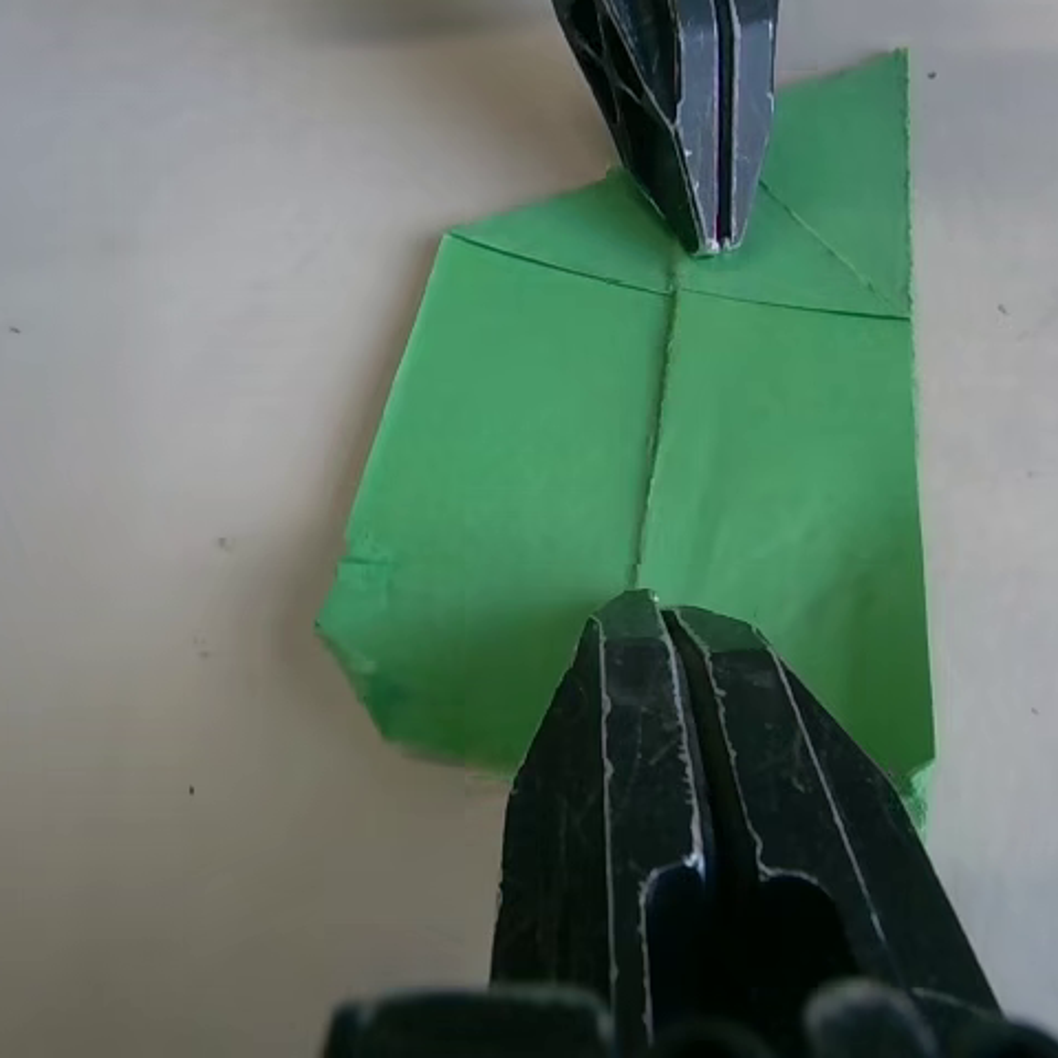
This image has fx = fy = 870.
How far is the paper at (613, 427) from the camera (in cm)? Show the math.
Actual size ~ 6.8 cm
Edges: (379, 436), (910, 416)
Size in the image = sqrt((910 - 379)**2 + (436 - 416)**2) = 531 px
Distance from the camera = focal length * actual size / size in the image = 870 * 6.8 / 531 = 11.1 cm
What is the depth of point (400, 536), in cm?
11.3
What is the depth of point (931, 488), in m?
0.102
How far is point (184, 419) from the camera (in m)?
0.112
